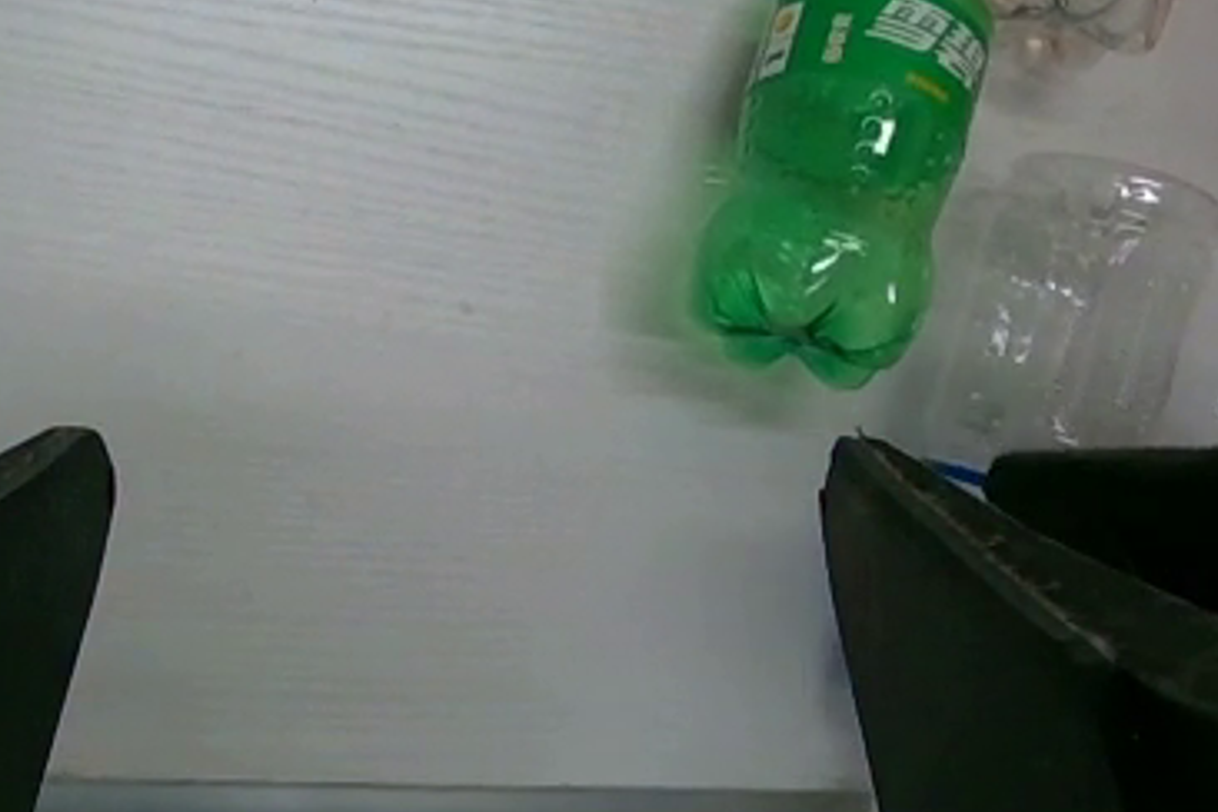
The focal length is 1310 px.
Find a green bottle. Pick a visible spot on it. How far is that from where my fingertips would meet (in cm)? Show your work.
Where the fingertips would meet: pixel (460, 463), depth ≈ 14.9 cm
Green bottle: pixel (870, 71), depth ≈ 33.1 cm
Ahead = object depth − fingertip depth = 33.1 − 14.9 = 18.2 cm
Right of the fingertips ≈ 9.7 cm
Down from the fingertips ≈ -7.9 cm
Total distance = √(ahead² + right² + down²) = √(18.2² + 9.7² + (-7.9)²) = 22.1 cm
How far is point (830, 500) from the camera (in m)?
0.147
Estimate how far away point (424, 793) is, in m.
0.362
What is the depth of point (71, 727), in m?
0.335
